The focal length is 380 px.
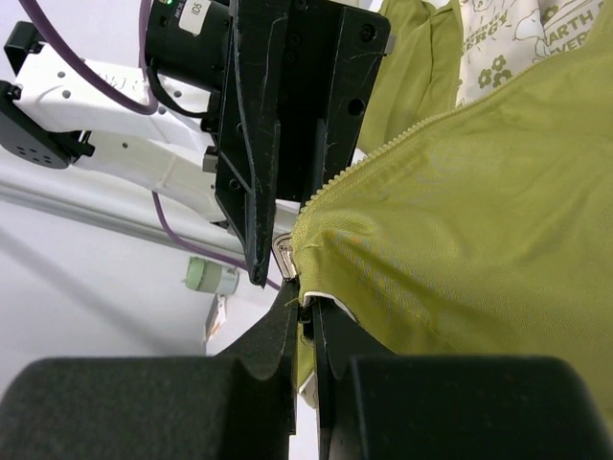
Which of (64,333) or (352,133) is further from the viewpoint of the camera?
(64,333)

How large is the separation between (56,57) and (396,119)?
0.33 m

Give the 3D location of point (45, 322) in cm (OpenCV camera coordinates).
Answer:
(-75.1, 24.6, 104.4)

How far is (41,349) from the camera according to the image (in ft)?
3.53

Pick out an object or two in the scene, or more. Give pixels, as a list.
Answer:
- slider (285, 259)

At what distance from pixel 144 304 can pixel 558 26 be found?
111.5cm

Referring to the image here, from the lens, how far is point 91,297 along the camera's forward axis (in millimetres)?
1045

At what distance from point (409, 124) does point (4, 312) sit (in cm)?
115.0

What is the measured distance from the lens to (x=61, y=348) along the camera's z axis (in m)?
1.10

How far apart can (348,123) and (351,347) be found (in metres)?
0.11

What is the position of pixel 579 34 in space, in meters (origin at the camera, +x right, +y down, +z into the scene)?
(0.204, -0.153, 0.285)

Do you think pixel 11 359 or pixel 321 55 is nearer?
pixel 321 55

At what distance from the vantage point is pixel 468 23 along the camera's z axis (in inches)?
15.00

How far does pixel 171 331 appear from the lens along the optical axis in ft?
3.86

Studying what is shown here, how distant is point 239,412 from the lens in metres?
0.04

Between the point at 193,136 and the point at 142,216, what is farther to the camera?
the point at 142,216

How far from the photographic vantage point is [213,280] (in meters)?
0.93

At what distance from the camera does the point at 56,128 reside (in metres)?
0.36
